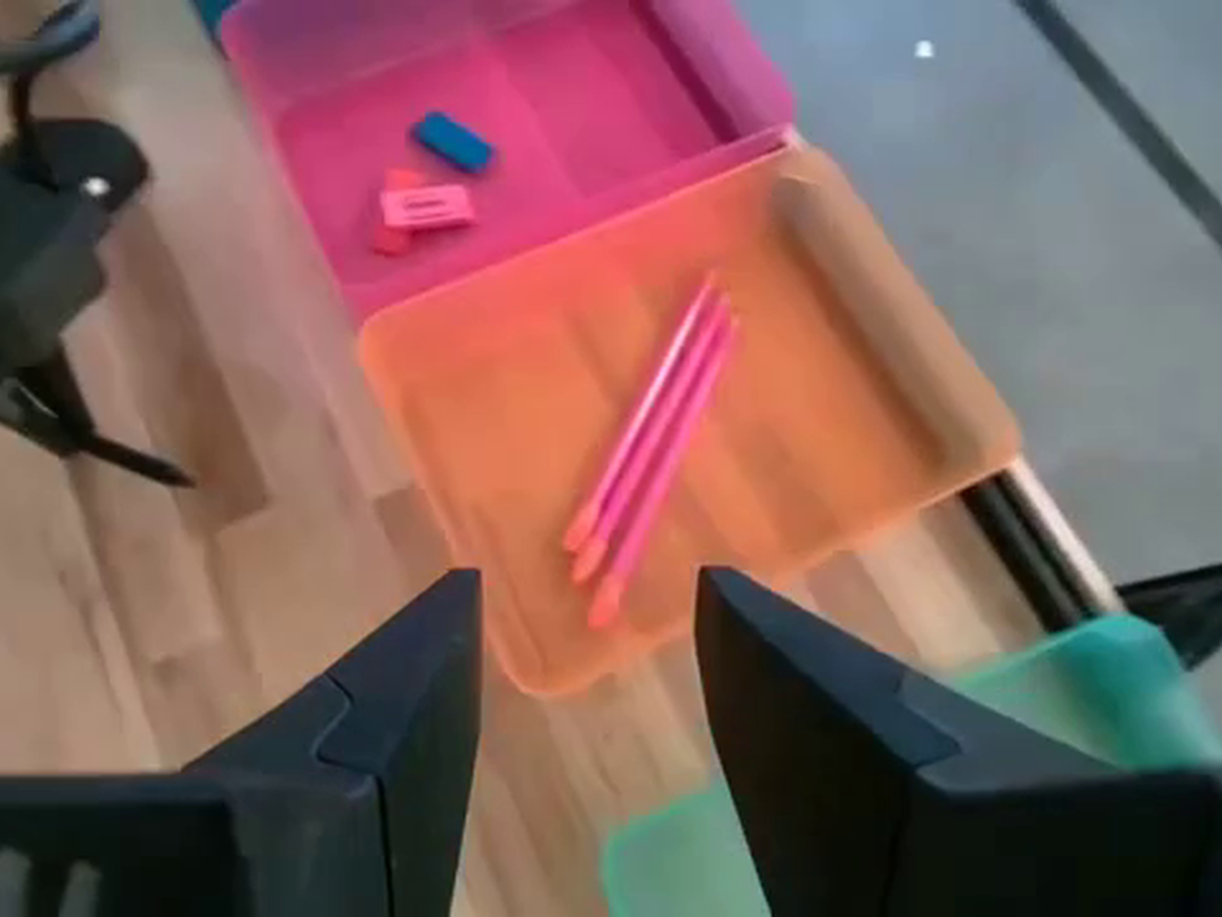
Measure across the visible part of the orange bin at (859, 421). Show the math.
Physical size ≈ 26.6 cm
Edge pixels: (440, 521), (909, 275)
Size in the image = √((909 - 440)² + (521 - 275)²) = 530 px
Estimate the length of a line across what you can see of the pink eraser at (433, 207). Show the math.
Physical size ≈ 5.0 cm
Edge pixels: (383, 207), (472, 207)
Size in the image = 472 - 383 = 89 px
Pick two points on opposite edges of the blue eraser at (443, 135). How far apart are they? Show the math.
Physical size ≈ 4.6 cm
Edge pixels: (420, 121), (485, 162)
Size in the image = √((485 - 420)² + (162 - 121)²) = 77 px
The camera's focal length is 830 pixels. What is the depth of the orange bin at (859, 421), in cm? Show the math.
Depth = focal length · physical size / size in the image = 830 · 26.6 / 530 = 41.7 cm
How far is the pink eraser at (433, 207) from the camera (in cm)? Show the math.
Depth = focal length · physical size / size in the image = 830 · 5.0 / 89 = 46.6 cm
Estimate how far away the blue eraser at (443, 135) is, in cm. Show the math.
Depth = focal length · physical size / size in the image = 830 · 4.6 / 77 = 49.6 cm
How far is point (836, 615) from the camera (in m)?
0.408
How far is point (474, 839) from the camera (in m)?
0.368
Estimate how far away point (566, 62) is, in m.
0.512
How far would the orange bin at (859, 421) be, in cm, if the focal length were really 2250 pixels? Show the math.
Depth = focal length · physical size / size in the image = 2250 · 26.6 / 530 = 112.9 cm
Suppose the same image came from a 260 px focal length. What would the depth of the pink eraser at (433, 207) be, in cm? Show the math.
Depth = focal length · physical size / size in the image = 260 · 5.0 / 89 = 14.6 cm
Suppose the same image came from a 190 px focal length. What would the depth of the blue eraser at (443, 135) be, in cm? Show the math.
Depth = focal length · physical size / size in the image = 190 · 4.6 / 77 = 11.4 cm
